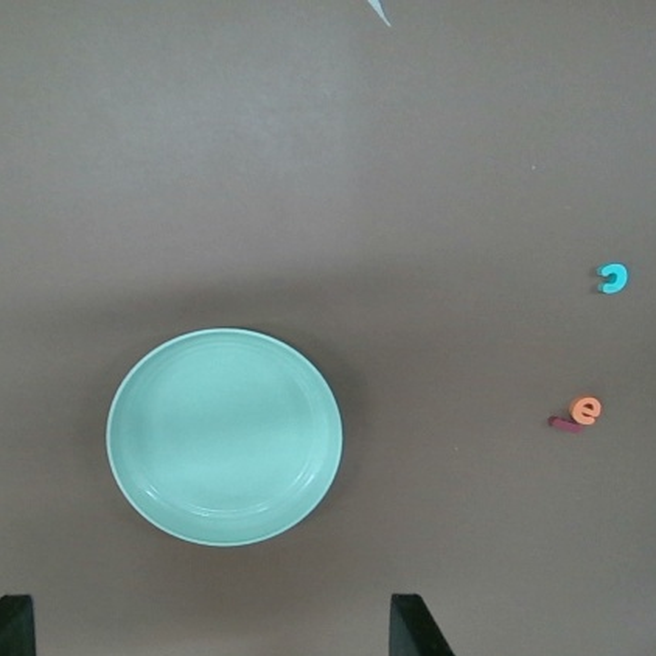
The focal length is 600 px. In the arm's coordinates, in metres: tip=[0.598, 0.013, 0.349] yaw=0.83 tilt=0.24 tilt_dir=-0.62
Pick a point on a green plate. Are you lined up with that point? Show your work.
Green plate: at (224, 437)
Going straight down, the gripper lands at: (225, 318)
Offset right in the picture ≈ -0.005 m
Offset up in the picture ≈ -0.103 m
Picture right, in the arm's axes = (cos(yaw), sin(yaw)) = (cos(0.83), sin(0.83)) = (0.675, 0.738)
Picture up, in the arm's axes = (-sin(yaw), cos(yaw)) = (-0.738, 0.675)
Move = offset right × picture right + offset up × picture up = -0.005 × (0.675, 0.738) + (-0.103) × (-0.738, 0.675) = (0.073, -0.073) m
Target = tip + move = (0.598, 0.013) + (0.073, -0.073) = (0.671, -0.060) m
Length of the move = √(0.073² + (-0.073)²) = 0.103 m
Lined up (within 0.02 m)? 0.103 ≥ 0.02, so no
